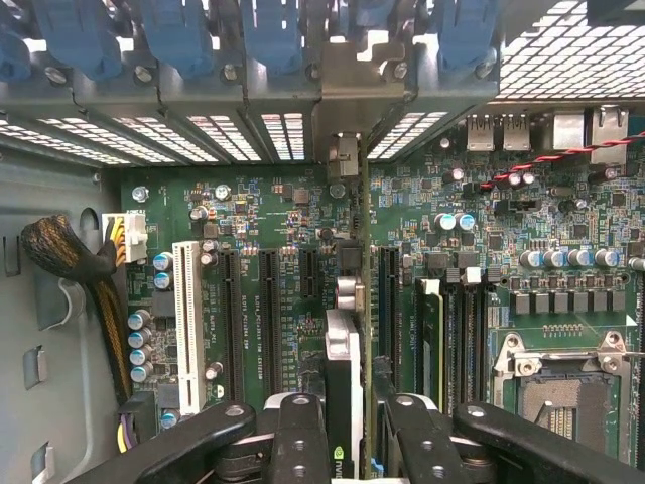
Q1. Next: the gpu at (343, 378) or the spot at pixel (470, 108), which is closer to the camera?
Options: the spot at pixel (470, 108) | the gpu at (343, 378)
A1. the spot at pixel (470, 108)

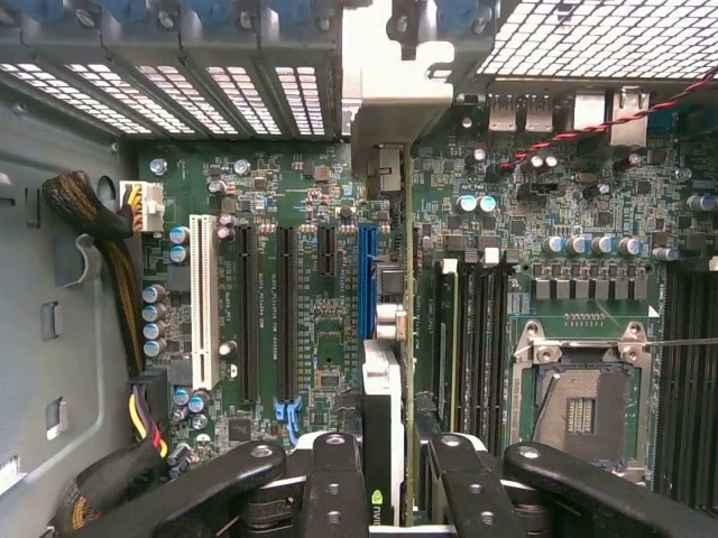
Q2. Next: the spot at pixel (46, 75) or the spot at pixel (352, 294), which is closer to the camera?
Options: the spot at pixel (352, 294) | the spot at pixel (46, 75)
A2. the spot at pixel (46, 75)

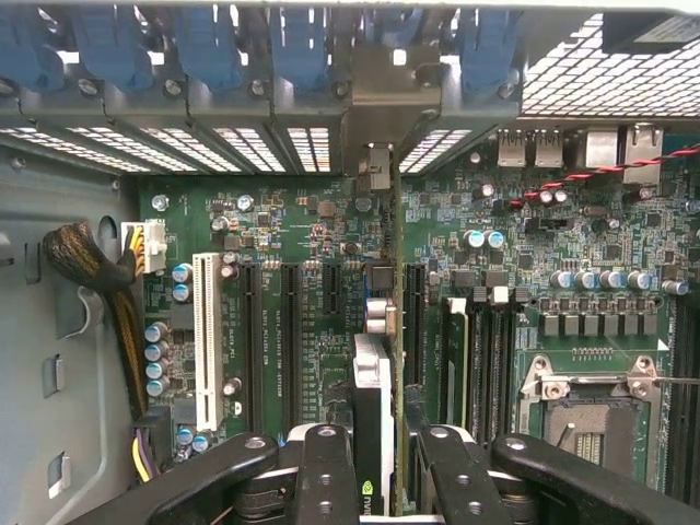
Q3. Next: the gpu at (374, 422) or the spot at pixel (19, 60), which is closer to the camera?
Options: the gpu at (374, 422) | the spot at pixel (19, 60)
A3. the spot at pixel (19, 60)

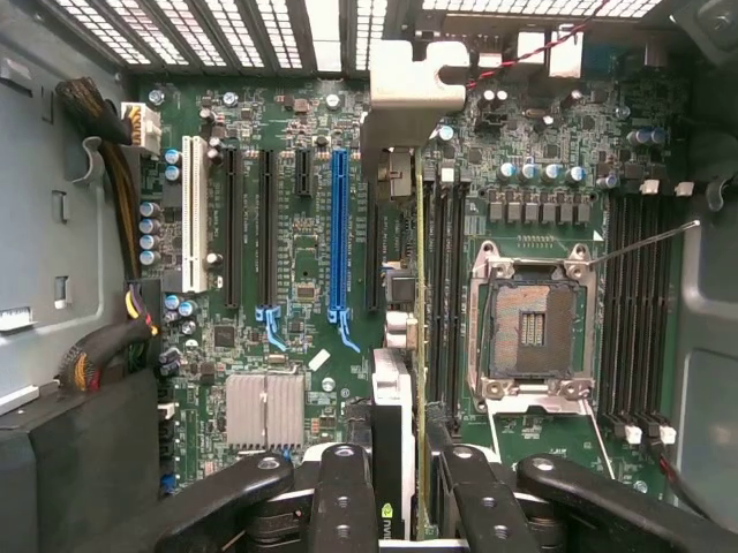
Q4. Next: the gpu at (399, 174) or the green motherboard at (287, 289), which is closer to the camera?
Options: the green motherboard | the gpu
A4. the gpu

